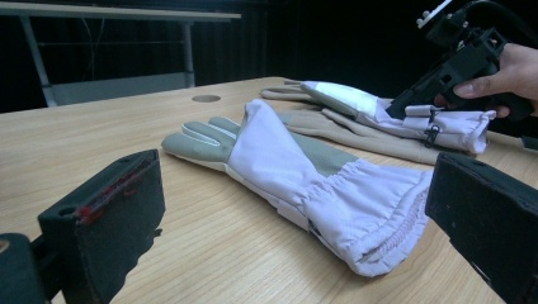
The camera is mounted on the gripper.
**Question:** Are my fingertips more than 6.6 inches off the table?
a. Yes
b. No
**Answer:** b.

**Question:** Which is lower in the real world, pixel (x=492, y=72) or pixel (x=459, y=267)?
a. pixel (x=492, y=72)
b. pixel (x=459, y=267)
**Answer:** b.

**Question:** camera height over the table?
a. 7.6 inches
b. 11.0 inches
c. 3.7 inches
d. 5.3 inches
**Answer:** d.

